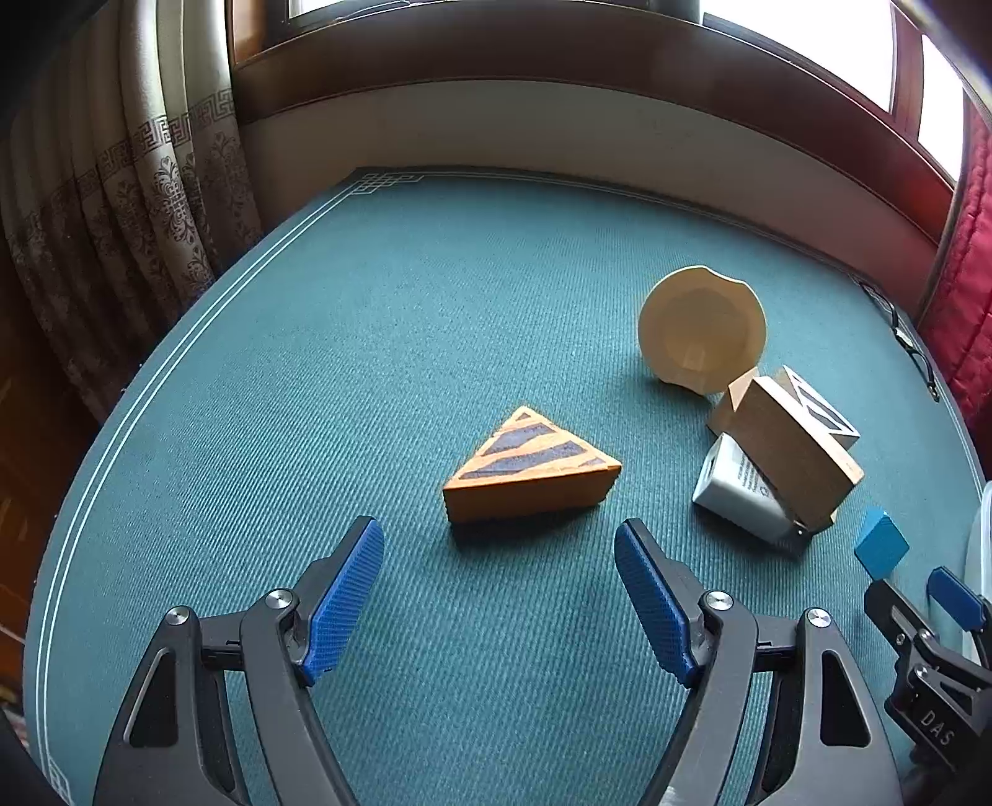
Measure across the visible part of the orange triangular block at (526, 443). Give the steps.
Physical span: about 3.8 cm
Opposite edges: (521, 406), (536, 512)
Span in pixels = sqrt((536 - 521)^2 + (512 - 406)^2) = 107 px
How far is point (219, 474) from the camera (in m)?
0.147
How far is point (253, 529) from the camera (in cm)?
13.3
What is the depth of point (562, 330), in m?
0.205
